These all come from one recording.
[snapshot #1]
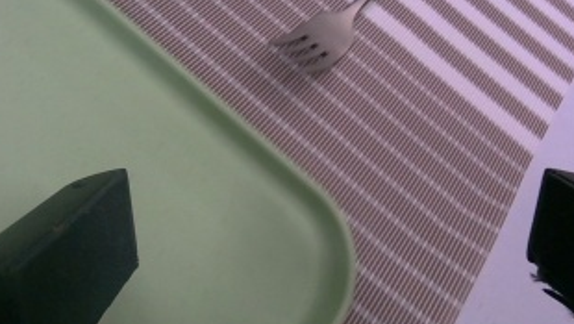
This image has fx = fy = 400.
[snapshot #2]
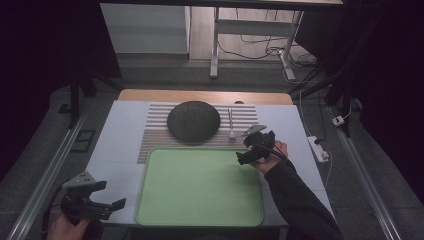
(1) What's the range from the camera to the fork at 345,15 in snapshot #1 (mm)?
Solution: 189
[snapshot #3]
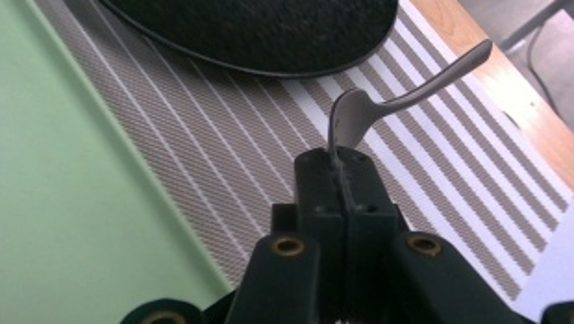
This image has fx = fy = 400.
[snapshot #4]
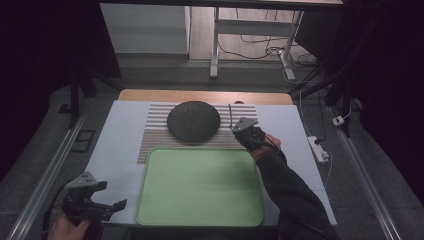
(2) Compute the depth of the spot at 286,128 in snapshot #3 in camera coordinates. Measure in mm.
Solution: 213
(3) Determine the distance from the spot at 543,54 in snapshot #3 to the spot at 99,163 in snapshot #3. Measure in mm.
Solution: 2167
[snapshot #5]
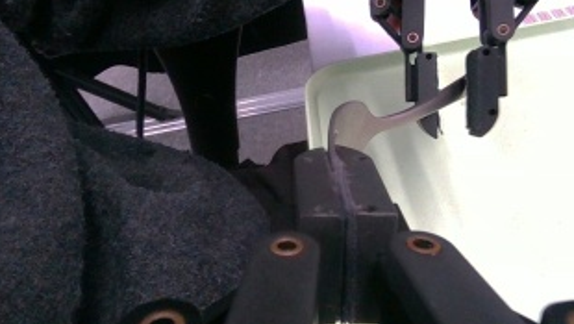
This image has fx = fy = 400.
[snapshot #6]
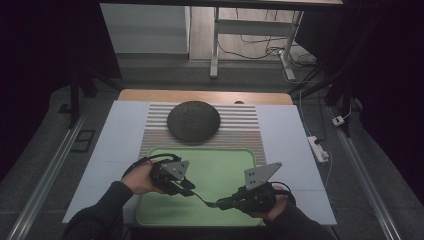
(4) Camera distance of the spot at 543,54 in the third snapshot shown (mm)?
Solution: 1844
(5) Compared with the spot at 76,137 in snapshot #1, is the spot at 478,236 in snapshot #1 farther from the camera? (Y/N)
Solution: Y
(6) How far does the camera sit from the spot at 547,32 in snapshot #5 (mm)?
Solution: 329
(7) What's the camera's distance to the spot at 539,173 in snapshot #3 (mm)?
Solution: 275
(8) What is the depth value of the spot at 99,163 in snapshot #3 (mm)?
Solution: 168
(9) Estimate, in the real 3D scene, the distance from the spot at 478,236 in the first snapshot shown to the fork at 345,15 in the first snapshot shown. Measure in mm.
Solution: 116
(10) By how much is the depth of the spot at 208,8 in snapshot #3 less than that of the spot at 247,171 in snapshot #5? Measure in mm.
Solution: 196
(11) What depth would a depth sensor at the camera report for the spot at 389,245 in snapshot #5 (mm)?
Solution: 75
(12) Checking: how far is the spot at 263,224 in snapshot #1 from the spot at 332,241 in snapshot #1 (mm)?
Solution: 26
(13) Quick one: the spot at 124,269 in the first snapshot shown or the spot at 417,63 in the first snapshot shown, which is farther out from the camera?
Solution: spot at 417,63 in the first snapshot shown
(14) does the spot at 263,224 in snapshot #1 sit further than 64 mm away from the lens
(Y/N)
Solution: Y
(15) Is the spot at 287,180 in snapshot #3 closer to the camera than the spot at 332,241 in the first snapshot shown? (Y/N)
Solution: N
